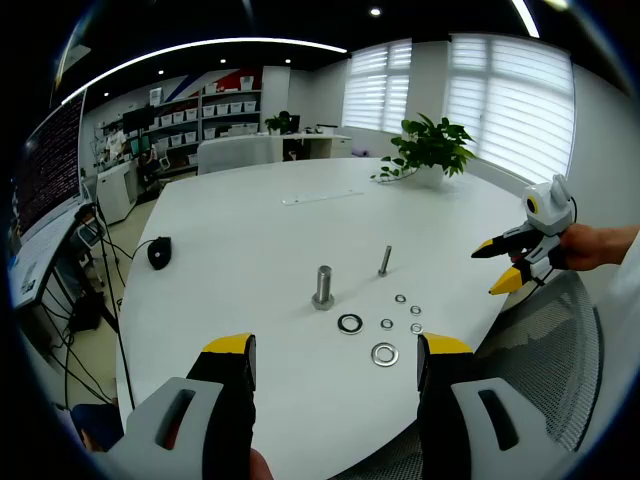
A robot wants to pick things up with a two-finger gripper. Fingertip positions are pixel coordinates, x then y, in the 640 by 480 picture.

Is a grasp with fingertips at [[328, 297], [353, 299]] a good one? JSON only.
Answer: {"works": false, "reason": "misses"}

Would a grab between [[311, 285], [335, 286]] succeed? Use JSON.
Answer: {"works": true}

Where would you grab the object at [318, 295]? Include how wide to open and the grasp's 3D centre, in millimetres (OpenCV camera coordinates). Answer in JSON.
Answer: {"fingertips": [[312, 290], [334, 282]], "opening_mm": 37, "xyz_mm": [-11, 59, 296]}

